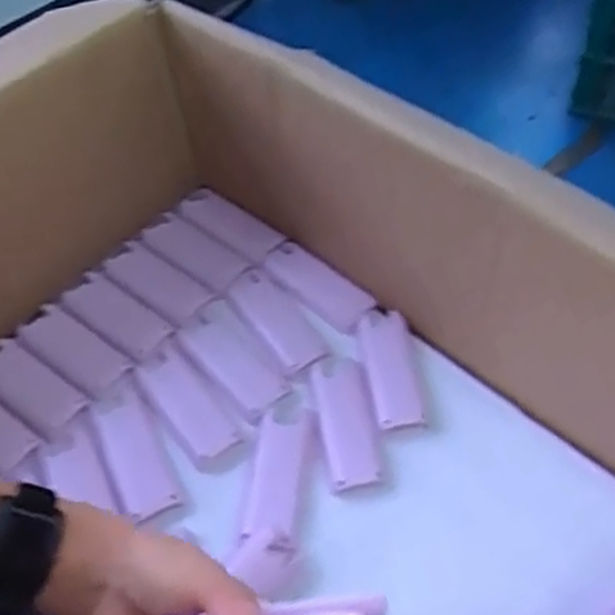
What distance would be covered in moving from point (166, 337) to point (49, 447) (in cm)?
12.0

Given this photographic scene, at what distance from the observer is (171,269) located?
69.5cm

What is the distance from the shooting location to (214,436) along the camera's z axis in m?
0.603

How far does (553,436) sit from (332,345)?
7.21 inches

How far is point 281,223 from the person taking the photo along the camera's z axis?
697mm

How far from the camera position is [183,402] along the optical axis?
621mm

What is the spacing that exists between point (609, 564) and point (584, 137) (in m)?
1.033

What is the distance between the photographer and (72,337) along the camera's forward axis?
66.8cm

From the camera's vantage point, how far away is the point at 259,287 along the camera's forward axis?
679 millimetres

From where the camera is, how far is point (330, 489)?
1.896 feet

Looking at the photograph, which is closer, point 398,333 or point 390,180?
point 390,180

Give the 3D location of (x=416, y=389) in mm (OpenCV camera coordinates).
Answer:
(84, 63, 615)

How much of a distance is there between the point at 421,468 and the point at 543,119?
3.337 ft

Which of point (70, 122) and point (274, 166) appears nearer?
point (70, 122)

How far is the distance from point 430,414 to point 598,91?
0.950 m

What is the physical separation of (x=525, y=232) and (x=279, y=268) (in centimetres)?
25.9

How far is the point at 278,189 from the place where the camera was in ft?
2.179

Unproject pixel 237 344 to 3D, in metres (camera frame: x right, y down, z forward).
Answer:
(-0.056, 0.029, 0.649)

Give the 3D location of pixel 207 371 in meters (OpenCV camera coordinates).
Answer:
(-0.078, 0.050, 0.638)

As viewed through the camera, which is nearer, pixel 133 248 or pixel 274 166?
pixel 274 166

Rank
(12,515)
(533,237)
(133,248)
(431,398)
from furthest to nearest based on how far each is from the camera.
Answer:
(133,248), (431,398), (533,237), (12,515)

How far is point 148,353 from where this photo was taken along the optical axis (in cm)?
65.6

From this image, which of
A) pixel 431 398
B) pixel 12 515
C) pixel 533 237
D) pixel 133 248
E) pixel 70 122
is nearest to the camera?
pixel 12 515
